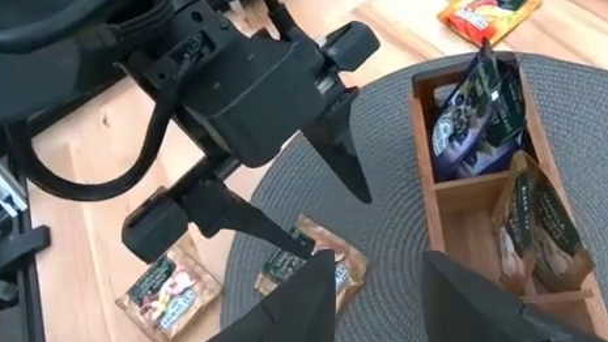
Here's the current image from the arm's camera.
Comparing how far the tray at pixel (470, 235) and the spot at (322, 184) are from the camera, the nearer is the tray at pixel (470, 235).
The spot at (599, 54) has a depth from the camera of 32.3 cm.
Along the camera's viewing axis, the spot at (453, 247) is 27.2 cm out.
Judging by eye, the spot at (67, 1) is 14.6 cm from the camera.
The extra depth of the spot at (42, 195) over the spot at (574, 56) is 14.6 cm.
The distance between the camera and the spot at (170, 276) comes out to 35.0 cm.
